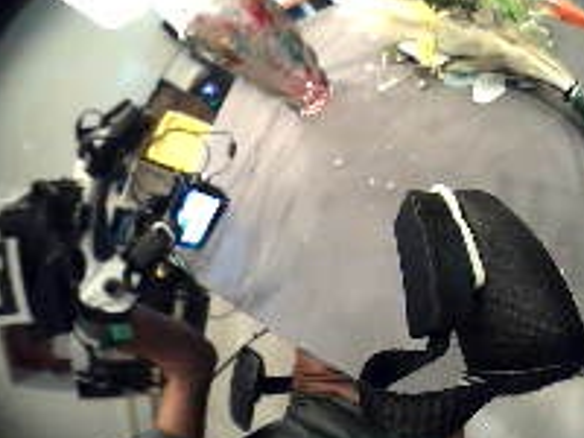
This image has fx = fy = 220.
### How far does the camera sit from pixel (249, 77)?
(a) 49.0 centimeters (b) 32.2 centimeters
b

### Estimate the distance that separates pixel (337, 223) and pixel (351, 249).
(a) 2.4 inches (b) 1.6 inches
b

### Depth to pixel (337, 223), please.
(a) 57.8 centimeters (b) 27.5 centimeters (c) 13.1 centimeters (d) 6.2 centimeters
b

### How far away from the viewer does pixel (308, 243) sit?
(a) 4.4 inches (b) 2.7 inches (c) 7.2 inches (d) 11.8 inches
d

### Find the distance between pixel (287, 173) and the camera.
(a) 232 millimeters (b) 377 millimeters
b

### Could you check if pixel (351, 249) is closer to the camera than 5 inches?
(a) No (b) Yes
a

